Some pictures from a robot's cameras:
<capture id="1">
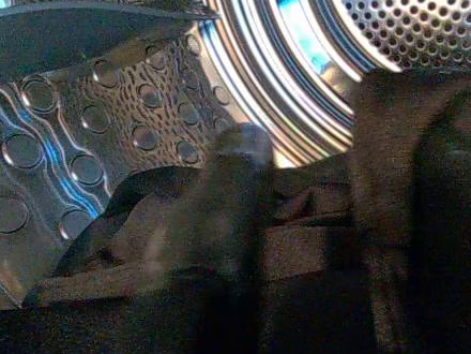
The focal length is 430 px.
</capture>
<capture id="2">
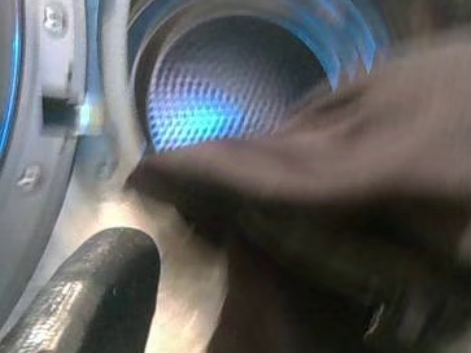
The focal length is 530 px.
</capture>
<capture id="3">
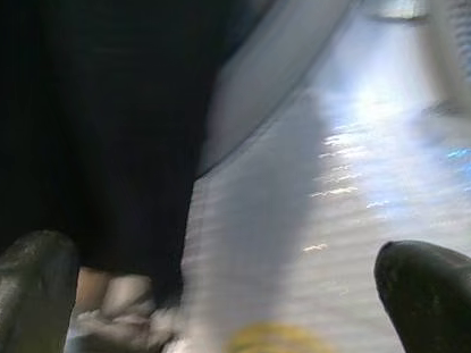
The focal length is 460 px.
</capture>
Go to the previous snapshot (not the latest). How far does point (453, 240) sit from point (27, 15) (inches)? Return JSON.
{"value_in": 10.1}
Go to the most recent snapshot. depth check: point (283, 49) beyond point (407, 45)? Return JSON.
{"value": false}
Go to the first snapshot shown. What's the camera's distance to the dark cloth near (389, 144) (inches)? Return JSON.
{"value_in": 3.3}
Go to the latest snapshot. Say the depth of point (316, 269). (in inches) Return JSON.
{"value_in": 8.0}
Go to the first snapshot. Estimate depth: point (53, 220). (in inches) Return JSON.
{"value_in": 11.0}
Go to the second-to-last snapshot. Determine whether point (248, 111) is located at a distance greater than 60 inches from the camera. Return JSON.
{"value": false}
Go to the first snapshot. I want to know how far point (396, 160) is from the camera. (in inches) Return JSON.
{"value_in": 3.2}
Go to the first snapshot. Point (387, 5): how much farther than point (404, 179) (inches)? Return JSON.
{"value_in": 13.8}
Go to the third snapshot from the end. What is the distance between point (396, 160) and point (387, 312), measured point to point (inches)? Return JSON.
{"value_in": 1.1}
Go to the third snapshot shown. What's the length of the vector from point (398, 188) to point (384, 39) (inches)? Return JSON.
{"value_in": 2.4}
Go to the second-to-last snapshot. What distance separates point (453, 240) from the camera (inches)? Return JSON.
{"value_in": 3.5}
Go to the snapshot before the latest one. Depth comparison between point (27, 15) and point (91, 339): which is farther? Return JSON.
{"value": "point (27, 15)"}
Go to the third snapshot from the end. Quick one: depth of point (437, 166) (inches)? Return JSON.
{"value_in": 2.9}
